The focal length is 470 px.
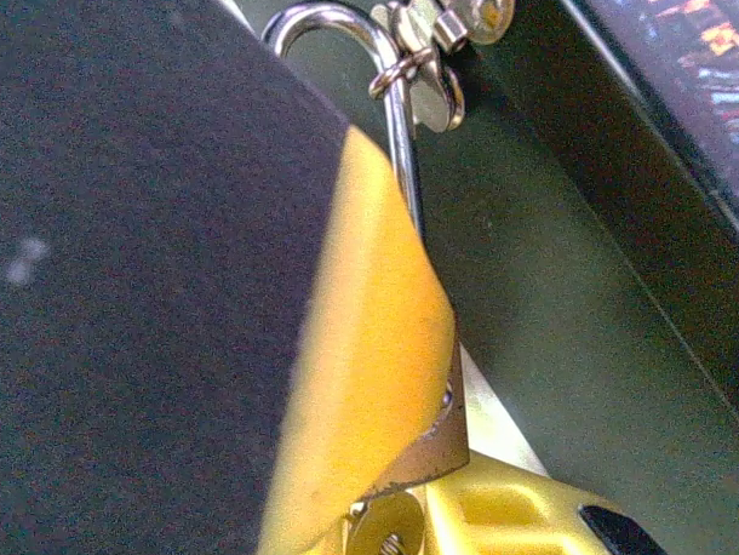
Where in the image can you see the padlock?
[429,439]

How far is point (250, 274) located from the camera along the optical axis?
3.2 cm

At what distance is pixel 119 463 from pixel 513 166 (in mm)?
81

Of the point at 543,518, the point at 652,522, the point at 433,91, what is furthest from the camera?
the point at 652,522

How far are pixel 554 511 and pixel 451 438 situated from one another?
1.7 centimetres

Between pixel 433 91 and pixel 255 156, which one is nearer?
pixel 255 156

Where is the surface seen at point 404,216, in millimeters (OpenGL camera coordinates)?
(3, 5, -41)

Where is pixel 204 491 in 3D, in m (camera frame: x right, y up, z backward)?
(-0.011, -0.014, -0.031)

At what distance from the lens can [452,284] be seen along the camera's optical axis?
0.14 m

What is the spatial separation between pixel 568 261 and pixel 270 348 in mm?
77

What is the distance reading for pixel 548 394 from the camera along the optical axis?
0.13 metres

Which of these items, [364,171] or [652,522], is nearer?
[364,171]

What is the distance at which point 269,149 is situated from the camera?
3.3 centimetres

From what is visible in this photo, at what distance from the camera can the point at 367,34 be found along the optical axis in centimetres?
7.8

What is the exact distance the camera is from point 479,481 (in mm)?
72

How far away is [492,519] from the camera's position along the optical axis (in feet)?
0.24

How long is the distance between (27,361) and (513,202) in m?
0.09

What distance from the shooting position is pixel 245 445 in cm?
3.2
